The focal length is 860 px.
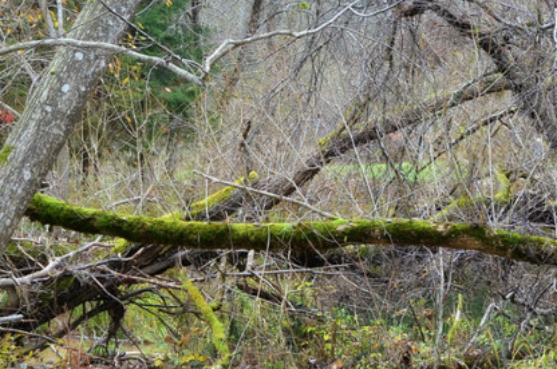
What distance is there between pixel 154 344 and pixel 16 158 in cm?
356

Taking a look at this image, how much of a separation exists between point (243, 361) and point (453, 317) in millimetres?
1833

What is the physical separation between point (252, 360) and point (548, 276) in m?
2.58

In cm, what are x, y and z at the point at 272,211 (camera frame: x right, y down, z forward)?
(-4, 25, 783)

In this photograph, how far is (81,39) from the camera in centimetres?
572

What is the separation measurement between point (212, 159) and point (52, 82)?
3398 millimetres

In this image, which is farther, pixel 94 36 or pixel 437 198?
pixel 437 198

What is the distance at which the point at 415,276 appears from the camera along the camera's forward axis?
23.1ft

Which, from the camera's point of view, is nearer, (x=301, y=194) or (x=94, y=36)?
(x=94, y=36)

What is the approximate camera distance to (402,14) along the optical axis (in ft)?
23.1

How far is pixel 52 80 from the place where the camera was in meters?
5.64

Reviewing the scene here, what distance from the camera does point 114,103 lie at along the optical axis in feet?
36.3

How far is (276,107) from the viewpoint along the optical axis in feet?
27.3

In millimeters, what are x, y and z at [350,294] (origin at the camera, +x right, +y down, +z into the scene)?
(628, 968, 7489)

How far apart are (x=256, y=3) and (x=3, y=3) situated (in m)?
2.80

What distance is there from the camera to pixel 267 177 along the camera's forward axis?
7.94 metres

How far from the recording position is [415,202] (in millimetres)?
7305

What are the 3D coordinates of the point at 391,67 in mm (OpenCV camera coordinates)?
(954, -985, 7207)

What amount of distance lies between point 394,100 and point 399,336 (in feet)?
6.76

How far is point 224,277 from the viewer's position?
719 centimetres
